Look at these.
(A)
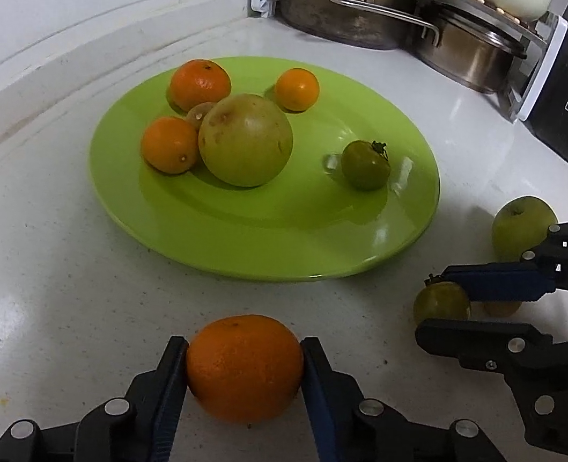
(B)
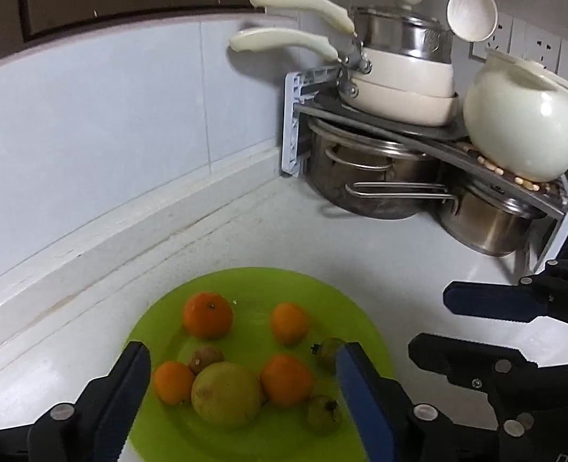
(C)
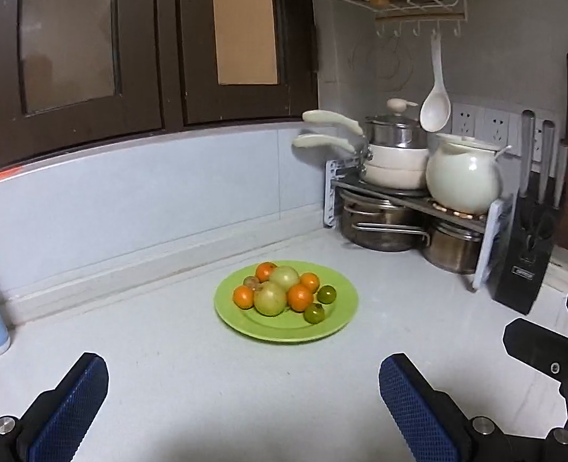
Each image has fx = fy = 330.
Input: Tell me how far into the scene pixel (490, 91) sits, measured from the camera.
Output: 58.1 cm
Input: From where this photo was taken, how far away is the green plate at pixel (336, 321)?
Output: 44.3 cm
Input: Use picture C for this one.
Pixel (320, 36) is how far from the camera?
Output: 72.5 cm
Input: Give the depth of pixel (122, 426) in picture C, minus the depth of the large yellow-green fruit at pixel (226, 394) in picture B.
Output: 8.8 cm
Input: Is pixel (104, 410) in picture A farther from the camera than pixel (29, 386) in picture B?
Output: No
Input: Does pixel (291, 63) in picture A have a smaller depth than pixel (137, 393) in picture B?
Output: No
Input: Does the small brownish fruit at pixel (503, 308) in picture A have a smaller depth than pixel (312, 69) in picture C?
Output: Yes
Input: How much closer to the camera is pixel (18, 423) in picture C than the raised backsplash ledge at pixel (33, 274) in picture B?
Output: 20.7 cm
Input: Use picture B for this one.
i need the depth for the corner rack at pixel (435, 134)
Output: 36.4 cm
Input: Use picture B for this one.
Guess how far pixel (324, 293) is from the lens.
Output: 30.6 cm
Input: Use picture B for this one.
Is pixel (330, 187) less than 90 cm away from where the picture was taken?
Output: Yes
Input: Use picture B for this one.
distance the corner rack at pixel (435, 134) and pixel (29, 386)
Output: 51.3 cm
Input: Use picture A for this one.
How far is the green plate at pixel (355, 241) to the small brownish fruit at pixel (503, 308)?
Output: 9.6 cm
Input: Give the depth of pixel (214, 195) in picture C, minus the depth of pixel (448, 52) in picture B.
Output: 27.2 cm
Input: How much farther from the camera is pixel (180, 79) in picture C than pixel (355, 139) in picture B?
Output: 19.7 cm
